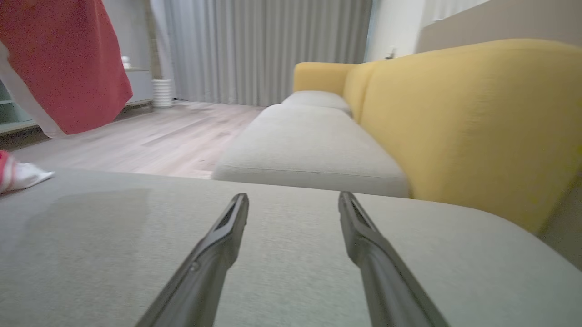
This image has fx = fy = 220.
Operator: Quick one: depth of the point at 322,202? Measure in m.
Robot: About 0.38 m from the camera.
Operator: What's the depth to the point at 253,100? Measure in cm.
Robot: The depth is 364 cm.
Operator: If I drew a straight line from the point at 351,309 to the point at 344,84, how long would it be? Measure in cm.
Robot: approx 272 cm
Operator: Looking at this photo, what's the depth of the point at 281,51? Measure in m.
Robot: Somewhere near 3.31 m.
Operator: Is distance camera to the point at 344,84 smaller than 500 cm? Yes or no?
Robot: Yes.
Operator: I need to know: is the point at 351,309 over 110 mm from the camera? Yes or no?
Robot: Yes.
